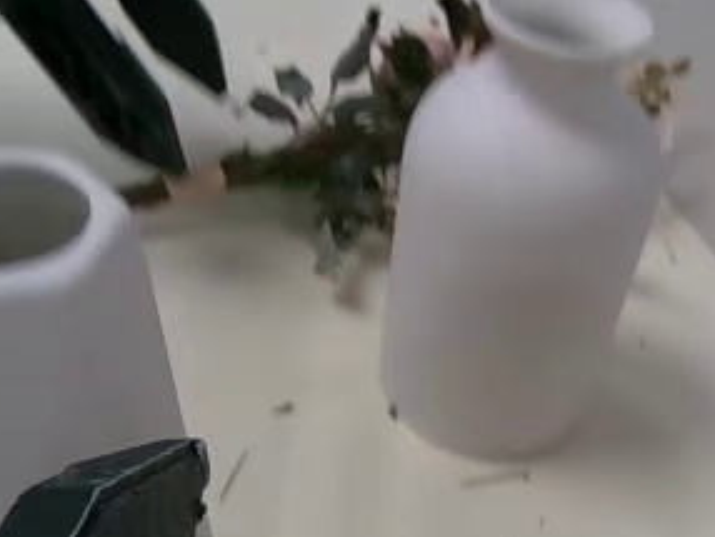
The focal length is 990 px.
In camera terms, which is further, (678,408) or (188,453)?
(678,408)

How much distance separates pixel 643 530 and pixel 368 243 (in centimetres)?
16.0

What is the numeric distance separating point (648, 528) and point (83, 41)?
0.801 feet

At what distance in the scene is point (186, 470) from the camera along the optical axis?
9.8 cm

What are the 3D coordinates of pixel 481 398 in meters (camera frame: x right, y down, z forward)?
(0.039, 0.041, 0.307)

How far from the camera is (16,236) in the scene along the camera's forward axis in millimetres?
183

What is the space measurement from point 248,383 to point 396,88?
0.452 ft

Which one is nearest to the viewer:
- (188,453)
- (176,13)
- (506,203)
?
(188,453)

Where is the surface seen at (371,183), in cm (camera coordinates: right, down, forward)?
(0.6, -3.3, 39.3)

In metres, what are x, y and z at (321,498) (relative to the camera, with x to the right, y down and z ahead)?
(-0.011, 0.072, 0.306)

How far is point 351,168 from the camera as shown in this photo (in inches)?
15.39

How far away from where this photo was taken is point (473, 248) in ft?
0.912

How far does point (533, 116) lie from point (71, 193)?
13.1cm

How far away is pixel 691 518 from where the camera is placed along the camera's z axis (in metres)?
0.315

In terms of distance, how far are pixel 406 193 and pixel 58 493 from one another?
229 mm

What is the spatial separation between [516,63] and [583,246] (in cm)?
5.3

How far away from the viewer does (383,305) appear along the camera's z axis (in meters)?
0.379

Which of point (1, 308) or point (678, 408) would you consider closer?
point (1, 308)

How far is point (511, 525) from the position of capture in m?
0.305

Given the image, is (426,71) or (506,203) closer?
(506,203)

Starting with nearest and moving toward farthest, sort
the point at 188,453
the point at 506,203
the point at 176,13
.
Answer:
the point at 188,453 → the point at 506,203 → the point at 176,13

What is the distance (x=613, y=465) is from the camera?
33.0 centimetres

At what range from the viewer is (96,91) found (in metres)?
0.348
